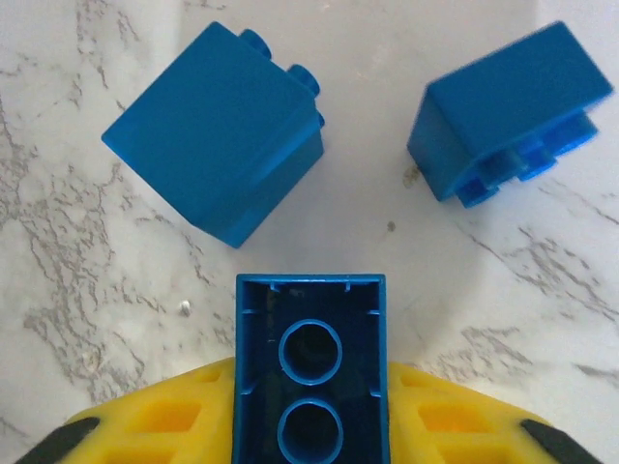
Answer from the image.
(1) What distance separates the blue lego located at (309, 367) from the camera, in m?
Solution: 0.083 meters
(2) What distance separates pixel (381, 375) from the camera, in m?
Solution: 0.074 meters
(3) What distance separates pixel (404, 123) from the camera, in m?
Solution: 0.111 meters
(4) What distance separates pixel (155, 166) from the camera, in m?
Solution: 0.082 meters
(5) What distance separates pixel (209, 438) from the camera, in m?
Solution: 0.063 meters
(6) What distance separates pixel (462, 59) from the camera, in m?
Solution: 0.113 meters
